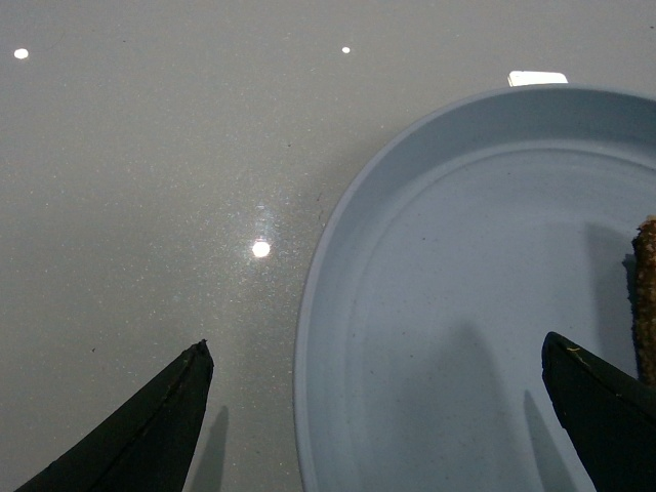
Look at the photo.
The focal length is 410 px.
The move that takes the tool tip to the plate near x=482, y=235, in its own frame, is 4.5 centimeters to the right, 0.3 centimeters up and 4.8 centimeters forward.
